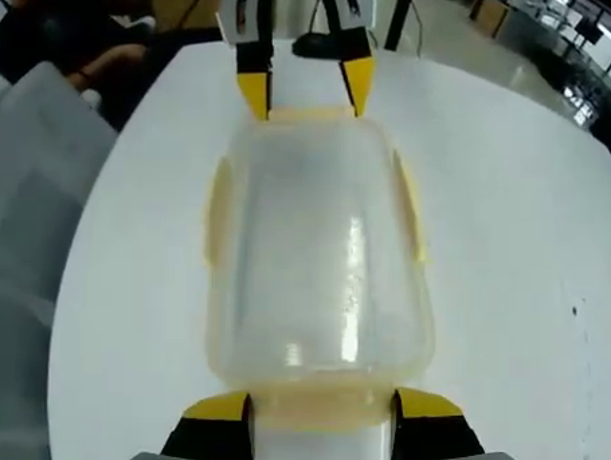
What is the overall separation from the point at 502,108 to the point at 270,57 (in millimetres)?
482

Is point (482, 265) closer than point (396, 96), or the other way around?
point (482, 265)

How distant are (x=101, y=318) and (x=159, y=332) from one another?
65 millimetres

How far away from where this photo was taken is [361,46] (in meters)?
0.159

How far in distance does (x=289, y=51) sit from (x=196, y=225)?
355 millimetres

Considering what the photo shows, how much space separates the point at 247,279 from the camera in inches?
7.75

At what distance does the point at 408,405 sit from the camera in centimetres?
8.2

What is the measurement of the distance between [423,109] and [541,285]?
28.6cm

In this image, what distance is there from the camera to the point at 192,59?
1.331ft

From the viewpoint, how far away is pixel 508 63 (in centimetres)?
245.2

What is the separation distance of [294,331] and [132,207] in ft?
0.684

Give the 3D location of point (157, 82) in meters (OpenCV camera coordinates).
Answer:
(-0.238, -0.242, 0.370)

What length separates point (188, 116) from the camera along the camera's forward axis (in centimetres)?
32.4

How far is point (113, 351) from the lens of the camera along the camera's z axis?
18.6cm

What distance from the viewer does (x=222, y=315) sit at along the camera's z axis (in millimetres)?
192

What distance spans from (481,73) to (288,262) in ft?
9.734

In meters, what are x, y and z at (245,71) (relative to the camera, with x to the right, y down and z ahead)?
(-0.043, -0.111, 0.175)

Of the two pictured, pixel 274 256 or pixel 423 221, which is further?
pixel 423 221

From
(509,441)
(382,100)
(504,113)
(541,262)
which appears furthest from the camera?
(504,113)

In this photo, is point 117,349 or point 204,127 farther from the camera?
point 204,127

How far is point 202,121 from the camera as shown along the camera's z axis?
0.318 meters

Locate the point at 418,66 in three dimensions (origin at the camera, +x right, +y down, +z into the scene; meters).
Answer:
(0.204, -0.311, 0.440)

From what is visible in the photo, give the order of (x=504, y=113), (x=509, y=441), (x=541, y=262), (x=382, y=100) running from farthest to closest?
(x=504, y=113) → (x=382, y=100) → (x=541, y=262) → (x=509, y=441)
